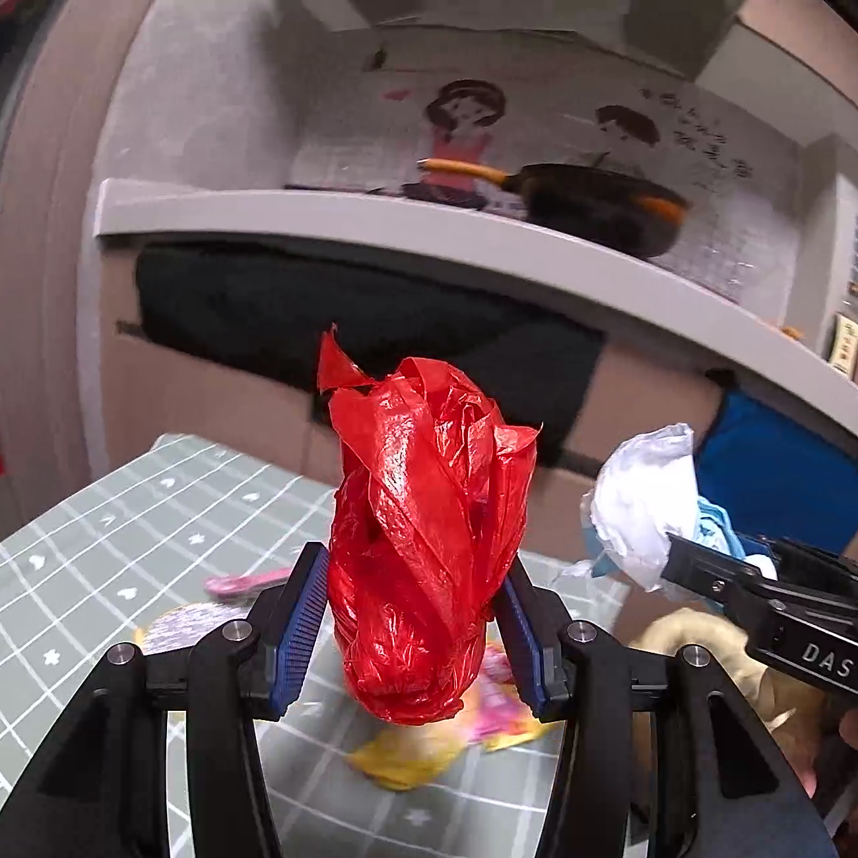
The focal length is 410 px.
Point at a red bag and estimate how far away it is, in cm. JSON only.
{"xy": [429, 519], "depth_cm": 8.8}
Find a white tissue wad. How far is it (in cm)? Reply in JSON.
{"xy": [645, 495], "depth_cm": 14.4}
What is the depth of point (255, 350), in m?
0.469
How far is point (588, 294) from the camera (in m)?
0.328
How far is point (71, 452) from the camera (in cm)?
59.1
